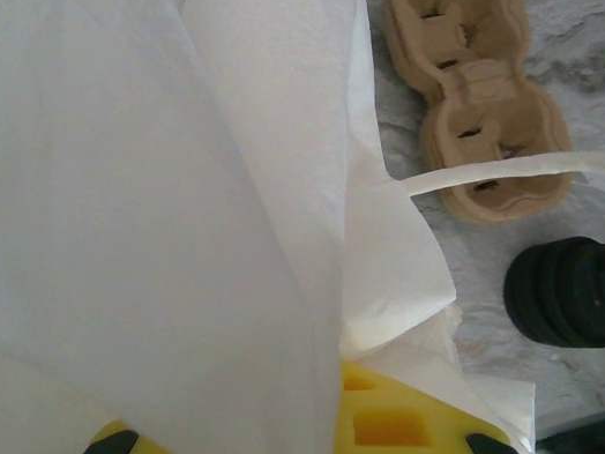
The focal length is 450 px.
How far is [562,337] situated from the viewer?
0.364m

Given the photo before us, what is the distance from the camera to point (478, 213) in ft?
1.090

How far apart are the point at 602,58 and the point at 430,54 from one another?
0.196 metres

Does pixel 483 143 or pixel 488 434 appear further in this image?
pixel 483 143

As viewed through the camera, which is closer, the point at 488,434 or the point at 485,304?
the point at 488,434

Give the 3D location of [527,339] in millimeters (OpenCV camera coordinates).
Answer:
(199, 99, 405)

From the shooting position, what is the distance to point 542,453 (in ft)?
1.290

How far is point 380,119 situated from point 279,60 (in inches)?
13.04

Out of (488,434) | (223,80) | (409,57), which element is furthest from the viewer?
(409,57)

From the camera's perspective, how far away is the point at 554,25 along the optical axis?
43.8 centimetres

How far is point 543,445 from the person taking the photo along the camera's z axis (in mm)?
395

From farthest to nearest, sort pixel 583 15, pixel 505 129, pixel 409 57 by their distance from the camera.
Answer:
1. pixel 583 15
2. pixel 505 129
3. pixel 409 57

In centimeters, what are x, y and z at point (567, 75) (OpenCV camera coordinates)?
(25.6, -14.6, 43.4)

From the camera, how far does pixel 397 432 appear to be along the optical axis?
0.229 ft

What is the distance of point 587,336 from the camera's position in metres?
0.351

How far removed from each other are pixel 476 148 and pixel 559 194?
74 millimetres

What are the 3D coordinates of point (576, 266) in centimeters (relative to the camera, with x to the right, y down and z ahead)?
(21.2, 3.0, 35.2)

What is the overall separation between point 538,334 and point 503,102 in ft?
0.639

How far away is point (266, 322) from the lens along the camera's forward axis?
0.203 feet

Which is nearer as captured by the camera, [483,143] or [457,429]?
[457,429]

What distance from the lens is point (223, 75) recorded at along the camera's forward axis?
0.084m

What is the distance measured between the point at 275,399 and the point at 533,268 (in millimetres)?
371

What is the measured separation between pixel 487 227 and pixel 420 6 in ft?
0.655
